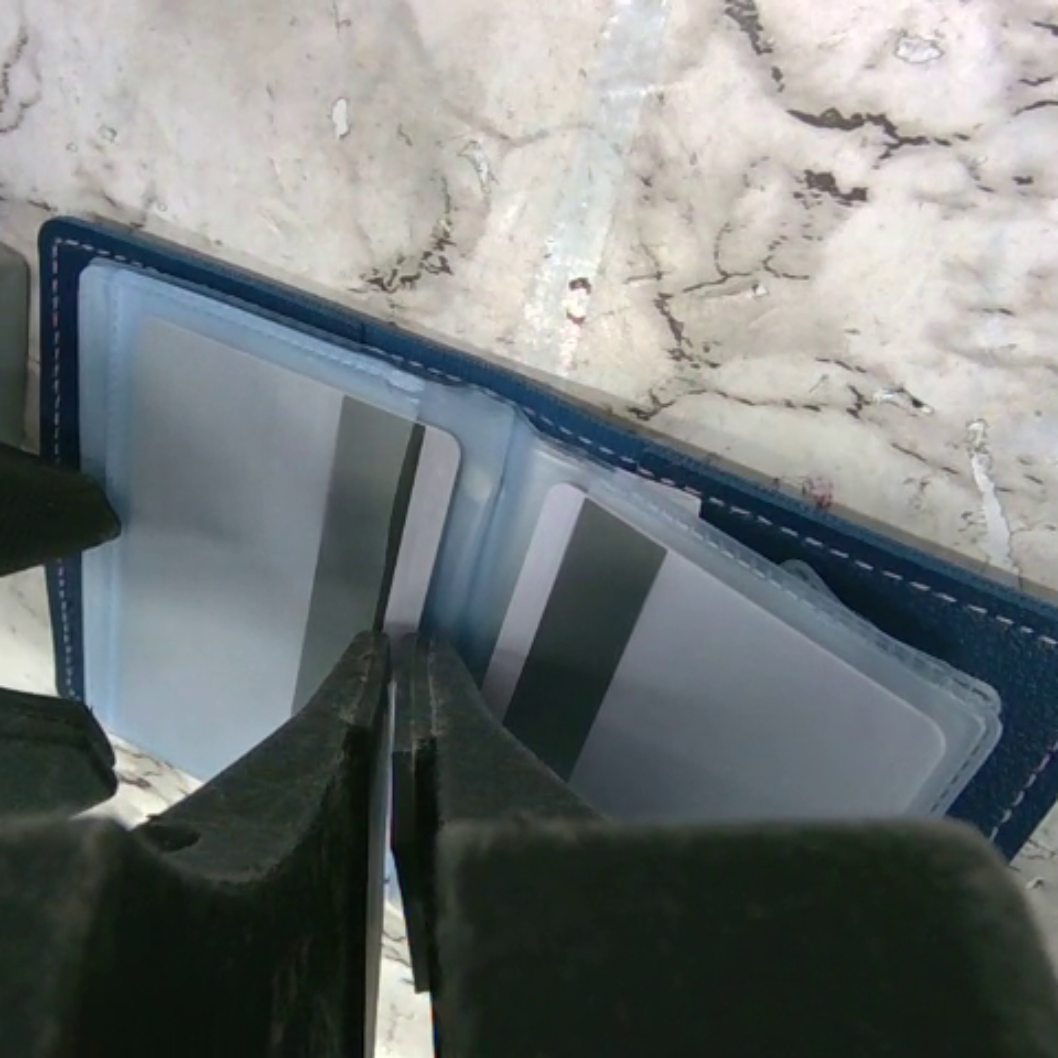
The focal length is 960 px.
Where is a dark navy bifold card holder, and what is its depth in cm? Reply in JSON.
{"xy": [739, 660], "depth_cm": 12.0}
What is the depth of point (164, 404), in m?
0.149
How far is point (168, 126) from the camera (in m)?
0.140
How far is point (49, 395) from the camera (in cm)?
16.0
